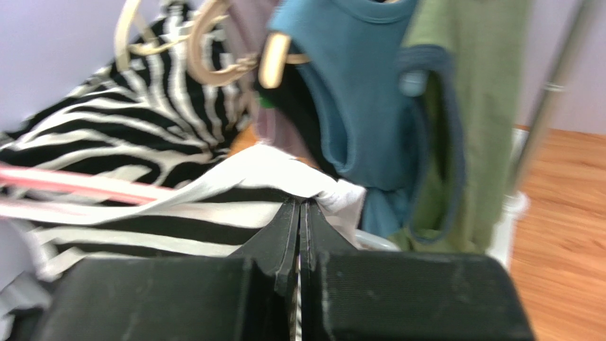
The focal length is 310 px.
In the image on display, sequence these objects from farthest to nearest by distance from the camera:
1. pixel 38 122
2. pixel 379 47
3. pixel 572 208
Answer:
pixel 38 122 → pixel 572 208 → pixel 379 47

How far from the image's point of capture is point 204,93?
75.4cm

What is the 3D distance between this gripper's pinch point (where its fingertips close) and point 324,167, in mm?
310

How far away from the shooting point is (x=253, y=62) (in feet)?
1.168

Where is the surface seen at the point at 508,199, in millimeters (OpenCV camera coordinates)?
(351, 51, 507)

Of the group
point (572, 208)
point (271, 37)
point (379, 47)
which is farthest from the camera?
point (572, 208)

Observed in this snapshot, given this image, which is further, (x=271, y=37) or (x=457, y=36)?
(x=271, y=37)

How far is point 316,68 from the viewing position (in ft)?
1.017

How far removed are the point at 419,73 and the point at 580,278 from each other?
456mm

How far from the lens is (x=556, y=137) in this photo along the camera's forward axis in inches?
24.27

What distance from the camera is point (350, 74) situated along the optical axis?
317 mm

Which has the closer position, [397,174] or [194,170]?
[397,174]

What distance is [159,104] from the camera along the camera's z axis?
2.289ft

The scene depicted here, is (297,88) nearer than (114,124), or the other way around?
(297,88)

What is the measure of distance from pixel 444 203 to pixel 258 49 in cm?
28.9

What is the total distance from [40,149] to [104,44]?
0.320 metres

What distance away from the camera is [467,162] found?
320mm

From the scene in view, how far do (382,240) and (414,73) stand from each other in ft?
0.920

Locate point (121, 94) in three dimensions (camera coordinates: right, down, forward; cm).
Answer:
(-39.9, -16.8, 68.0)

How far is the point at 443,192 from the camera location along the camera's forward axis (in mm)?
372

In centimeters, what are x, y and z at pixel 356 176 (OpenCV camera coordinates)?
(7.5, 0.9, 39.7)

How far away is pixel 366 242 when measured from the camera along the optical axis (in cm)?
44.6

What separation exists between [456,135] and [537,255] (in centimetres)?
33.4

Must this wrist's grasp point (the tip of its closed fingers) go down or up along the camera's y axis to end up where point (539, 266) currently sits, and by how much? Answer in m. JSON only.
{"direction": "down", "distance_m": 0.133}

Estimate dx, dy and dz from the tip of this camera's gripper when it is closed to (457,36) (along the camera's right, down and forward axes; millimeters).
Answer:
(121, -118, 81)

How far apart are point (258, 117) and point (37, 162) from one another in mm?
465

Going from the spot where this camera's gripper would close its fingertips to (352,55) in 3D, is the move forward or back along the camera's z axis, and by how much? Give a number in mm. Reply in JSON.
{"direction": "forward", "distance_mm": 159}
